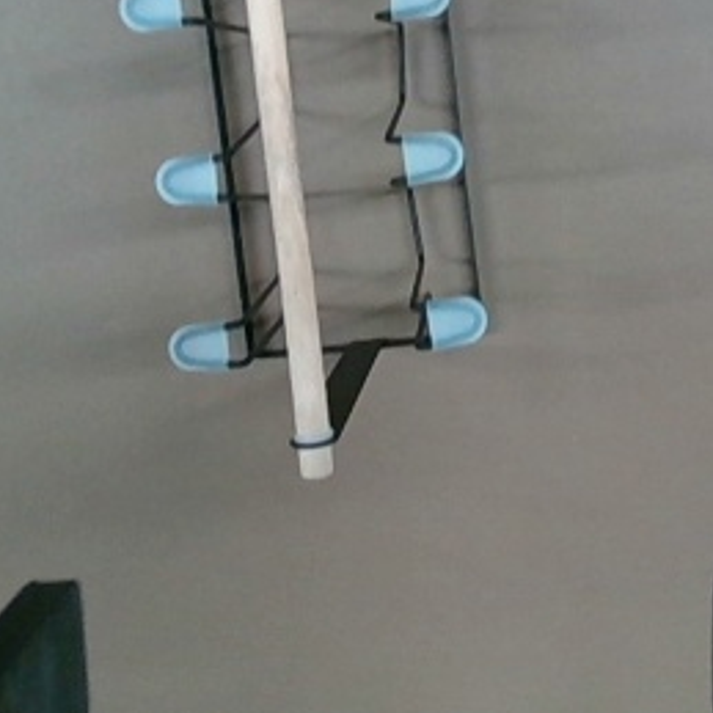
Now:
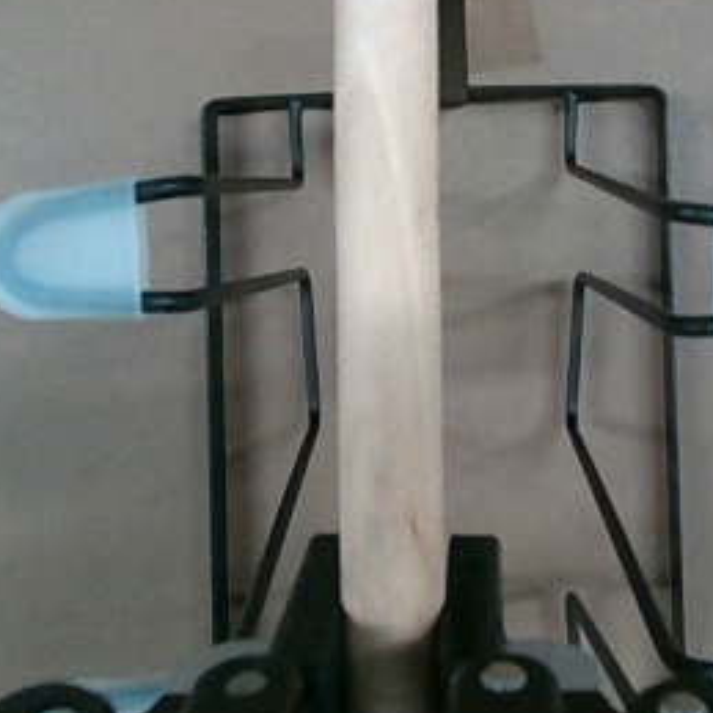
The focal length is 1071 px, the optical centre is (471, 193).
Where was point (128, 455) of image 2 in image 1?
[176, 131]
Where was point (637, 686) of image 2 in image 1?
[445, 236]
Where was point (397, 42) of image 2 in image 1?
out of view
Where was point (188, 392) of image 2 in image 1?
[205, 96]
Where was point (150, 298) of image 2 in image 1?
[185, 20]
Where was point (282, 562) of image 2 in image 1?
[260, 182]
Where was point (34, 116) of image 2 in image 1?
out of view
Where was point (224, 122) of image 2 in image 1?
out of view
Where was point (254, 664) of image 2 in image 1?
on the gripper
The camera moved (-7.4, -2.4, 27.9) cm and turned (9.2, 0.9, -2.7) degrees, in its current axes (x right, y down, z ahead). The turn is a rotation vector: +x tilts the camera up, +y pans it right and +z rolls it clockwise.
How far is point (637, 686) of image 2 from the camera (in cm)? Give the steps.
In image 1: (445, 236)
Lens distortion: small
Without the rotation = (445, 236) rotated by (-9.2, -0.9, 2.7) degrees = (421, 409)
Parallax in y = 409 − 686 = -277 px
Pixels from centre = 409 − 193 = 216 px
Depth = (focal length × move down − pixels from centre × move ahead) / parallax = (1071 × (-2.4) − 216 × 27.9) / (-277) = (-2570.4 − 6026.4) / (-277) = -8596.8 / (-277) = 31.0 cm
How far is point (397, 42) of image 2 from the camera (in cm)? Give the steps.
In image 1: out of view, so can't triangulate
Depth by eye ≈ 13.0 cm
